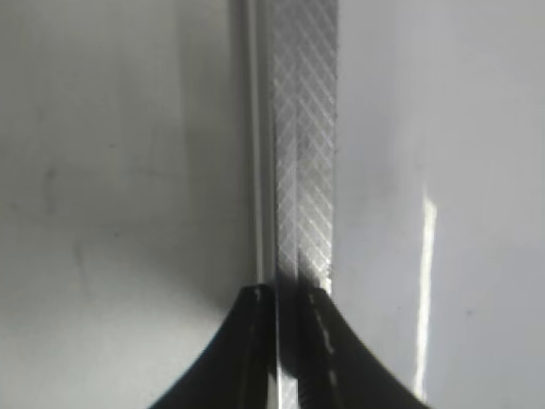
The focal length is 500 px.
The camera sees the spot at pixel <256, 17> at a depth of 10 cm.
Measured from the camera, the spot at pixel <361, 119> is 11 cm away.
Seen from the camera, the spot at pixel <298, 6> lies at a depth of 10 cm.
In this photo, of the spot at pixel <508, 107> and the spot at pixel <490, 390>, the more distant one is the spot at pixel <490, 390>.
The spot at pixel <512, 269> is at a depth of 14 cm.
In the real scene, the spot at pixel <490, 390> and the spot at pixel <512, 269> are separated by 4 cm, point to point.
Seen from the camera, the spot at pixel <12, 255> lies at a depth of 10 cm.
